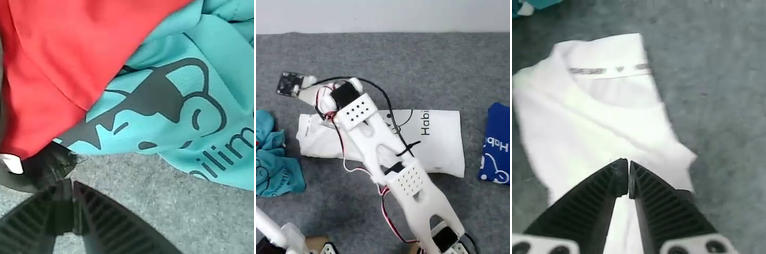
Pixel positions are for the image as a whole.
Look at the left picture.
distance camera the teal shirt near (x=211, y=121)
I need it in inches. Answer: 7.1 in
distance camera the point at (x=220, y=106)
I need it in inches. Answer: 6.9 in
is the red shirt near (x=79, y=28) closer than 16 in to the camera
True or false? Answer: true
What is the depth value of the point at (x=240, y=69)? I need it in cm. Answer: 17.4 cm
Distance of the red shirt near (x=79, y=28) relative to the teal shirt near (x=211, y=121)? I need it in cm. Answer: 7.9 cm
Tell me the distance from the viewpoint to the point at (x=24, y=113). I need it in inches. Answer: 6.9 in
